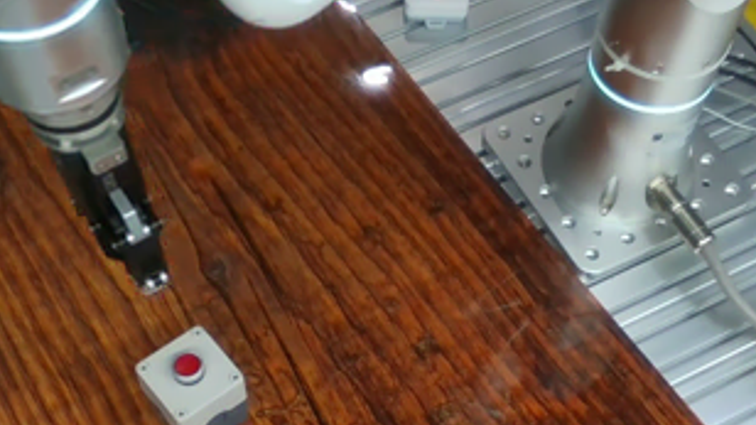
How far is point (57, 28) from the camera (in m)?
0.681
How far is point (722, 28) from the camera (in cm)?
99.2
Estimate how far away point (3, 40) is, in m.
0.691
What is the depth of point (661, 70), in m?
1.029
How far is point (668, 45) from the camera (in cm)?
100.3
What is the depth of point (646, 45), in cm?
101.4
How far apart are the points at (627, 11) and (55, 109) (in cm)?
53.6
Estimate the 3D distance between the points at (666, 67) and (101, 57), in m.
0.542
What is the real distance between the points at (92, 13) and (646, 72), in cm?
55.2
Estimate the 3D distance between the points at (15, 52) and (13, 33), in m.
0.026
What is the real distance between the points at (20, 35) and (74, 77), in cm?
4.9
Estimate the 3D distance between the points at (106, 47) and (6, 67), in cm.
6.4
